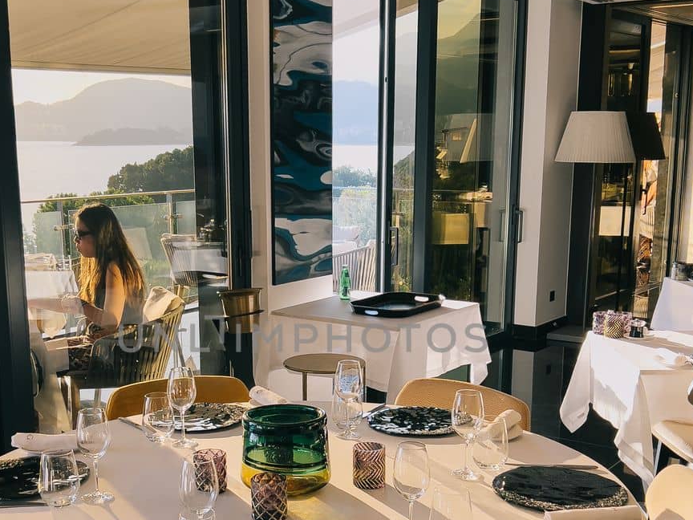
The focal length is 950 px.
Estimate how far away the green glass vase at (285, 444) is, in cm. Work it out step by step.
Edge pixels: (290, 403), (290, 498)
Actual size ≈ 22.3 cm
Size in pixels = 498 − 403 = 95 px
Depth = focal length × actual size / size in pixels = 950 × 22.3 / 95 = 223.0 cm
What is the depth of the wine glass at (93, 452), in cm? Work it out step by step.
Edge pixels: (91, 407), (96, 504)
Actual size ≈ 23.9 cm
Size in pixels = √((96 − 91)² + (504 − 407)²) = 97 px
Depth = focal length × actual size / size in pixels = 950 × 23.9 / 97 = 234.1 cm
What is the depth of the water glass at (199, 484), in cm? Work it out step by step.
Edge pixels: (199, 460), (199, 517)
Actual size ≈ 11.1 cm
Size in pixels = 517 − 460 = 57 px
Depth = focal length × actual size / size in pixels = 950 × 11.1 / 57 = 185.0 cm
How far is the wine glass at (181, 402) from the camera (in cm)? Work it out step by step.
Edge pixels: (181, 365), (181, 447)
Actual size ≈ 22.0 cm
Size in pixels = 447 − 365 = 82 px
Depth = focal length × actual size / size in pixels = 950 × 22.0 / 82 = 254.9 cm
